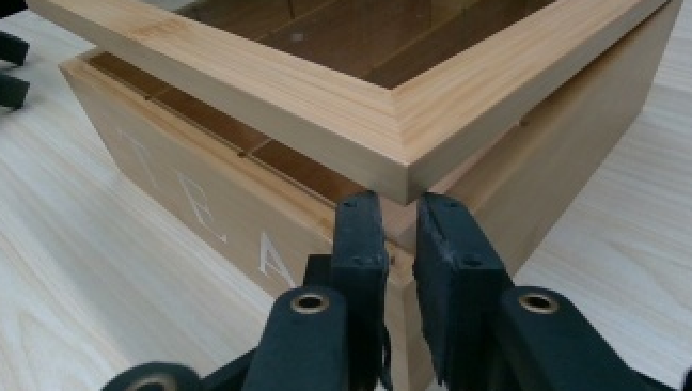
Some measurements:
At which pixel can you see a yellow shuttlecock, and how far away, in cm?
not in frame

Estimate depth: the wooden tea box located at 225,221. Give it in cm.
roughly 19.6 centimeters

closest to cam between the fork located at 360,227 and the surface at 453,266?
not visible

